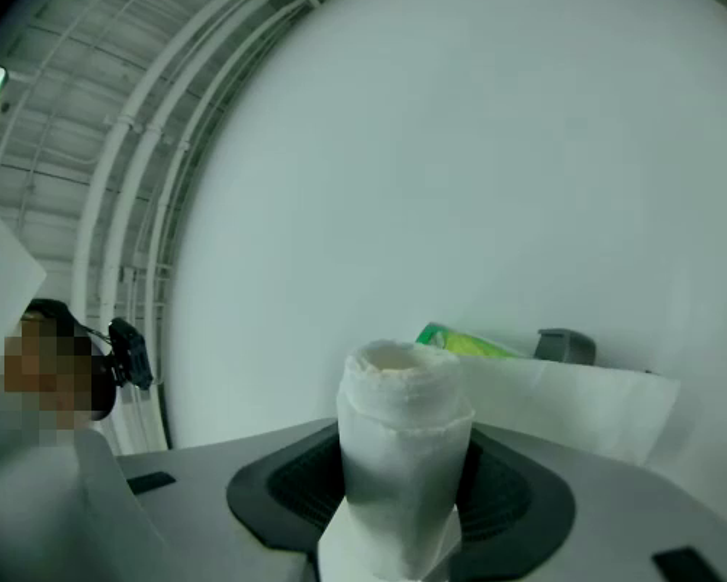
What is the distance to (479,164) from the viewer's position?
0.22m

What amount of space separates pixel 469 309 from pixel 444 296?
0.03 m

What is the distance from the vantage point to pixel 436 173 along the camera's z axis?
0.26 metres

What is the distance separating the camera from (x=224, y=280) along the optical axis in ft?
1.78

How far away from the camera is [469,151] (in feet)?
0.76

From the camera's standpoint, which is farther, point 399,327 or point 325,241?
point 325,241

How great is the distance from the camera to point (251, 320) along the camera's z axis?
1.444ft

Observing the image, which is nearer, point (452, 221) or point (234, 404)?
point (452, 221)

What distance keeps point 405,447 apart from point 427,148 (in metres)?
0.33

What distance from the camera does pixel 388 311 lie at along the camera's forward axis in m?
0.27

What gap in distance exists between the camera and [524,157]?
19.4 centimetres

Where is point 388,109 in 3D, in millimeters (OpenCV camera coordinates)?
(31, -312, 318)

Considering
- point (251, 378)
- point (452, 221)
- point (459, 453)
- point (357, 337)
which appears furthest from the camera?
point (251, 378)

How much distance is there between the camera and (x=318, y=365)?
0.32 m

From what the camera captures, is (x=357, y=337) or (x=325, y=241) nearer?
(x=357, y=337)

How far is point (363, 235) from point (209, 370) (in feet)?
1.97

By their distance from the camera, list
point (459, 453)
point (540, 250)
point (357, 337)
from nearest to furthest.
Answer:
point (459, 453) → point (540, 250) → point (357, 337)

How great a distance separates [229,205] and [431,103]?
594mm

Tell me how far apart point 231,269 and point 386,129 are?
18.27 inches

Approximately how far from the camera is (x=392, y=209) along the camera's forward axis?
0.28m

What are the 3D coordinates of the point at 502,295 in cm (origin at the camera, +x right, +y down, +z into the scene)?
(14.3, 0.3, 19.7)

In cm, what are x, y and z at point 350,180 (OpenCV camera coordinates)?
(-2.4, -17.5, 33.4)

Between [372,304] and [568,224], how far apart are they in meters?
0.25
